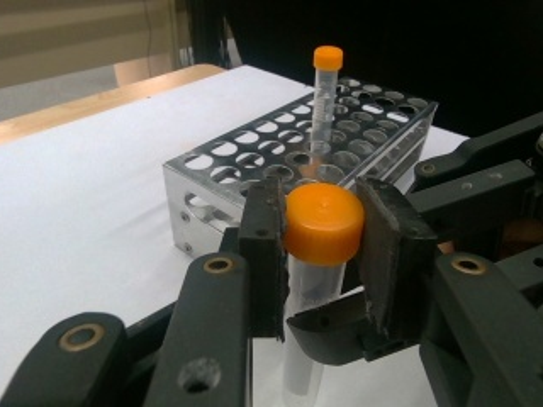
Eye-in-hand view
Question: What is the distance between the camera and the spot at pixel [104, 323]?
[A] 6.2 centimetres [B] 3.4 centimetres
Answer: [A] 6.2 centimetres

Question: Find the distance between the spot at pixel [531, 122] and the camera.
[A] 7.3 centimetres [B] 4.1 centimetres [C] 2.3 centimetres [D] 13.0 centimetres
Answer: [D] 13.0 centimetres

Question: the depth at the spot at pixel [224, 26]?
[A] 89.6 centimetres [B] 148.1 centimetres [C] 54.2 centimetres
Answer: [B] 148.1 centimetres

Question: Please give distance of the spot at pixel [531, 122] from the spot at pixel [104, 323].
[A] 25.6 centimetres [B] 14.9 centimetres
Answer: [B] 14.9 centimetres

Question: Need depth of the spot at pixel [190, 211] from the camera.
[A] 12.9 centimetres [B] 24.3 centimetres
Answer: [B] 24.3 centimetres

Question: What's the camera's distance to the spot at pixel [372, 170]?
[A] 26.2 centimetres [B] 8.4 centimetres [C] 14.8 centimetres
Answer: [A] 26.2 centimetres

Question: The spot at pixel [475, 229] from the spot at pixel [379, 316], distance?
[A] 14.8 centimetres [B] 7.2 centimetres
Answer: [B] 7.2 centimetres

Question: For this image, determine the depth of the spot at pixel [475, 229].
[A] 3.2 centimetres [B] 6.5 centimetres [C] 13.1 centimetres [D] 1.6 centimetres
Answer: [C] 13.1 centimetres

